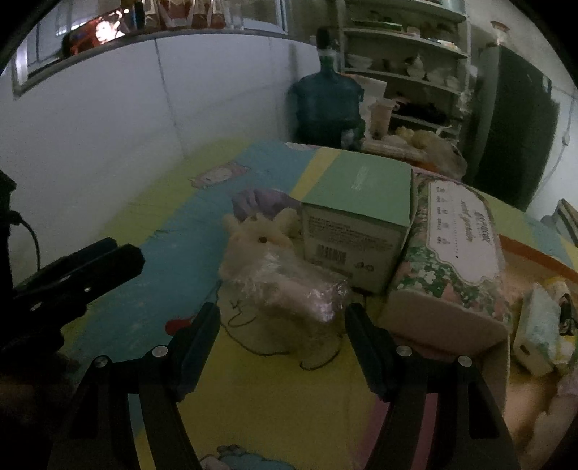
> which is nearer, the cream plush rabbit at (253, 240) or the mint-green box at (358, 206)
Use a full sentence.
In the depth comparison of the cream plush rabbit at (253, 240) and the mint-green box at (358, 206), the closer one is the mint-green box.
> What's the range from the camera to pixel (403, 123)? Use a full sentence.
The distance between the camera and pixel (403, 123) comes out to 132.3cm.
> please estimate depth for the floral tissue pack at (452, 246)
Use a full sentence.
The photo places the floral tissue pack at (452, 246) at a depth of 10.1cm.
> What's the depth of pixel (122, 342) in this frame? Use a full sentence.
The range from the camera to pixel (122, 342) is 13.4cm.
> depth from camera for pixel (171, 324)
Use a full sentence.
The camera sees pixel (171, 324) at a depth of 14.7cm.
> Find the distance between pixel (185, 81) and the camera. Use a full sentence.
Seen from the camera, pixel (185, 81) lies at a depth of 30.7cm.
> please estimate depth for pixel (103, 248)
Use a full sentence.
Looking through the camera, pixel (103, 248) is about 14.9cm away.
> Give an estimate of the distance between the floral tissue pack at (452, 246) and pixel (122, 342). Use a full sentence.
As the crow flies, the floral tissue pack at (452, 246) to pixel (122, 342) is 24.5cm.
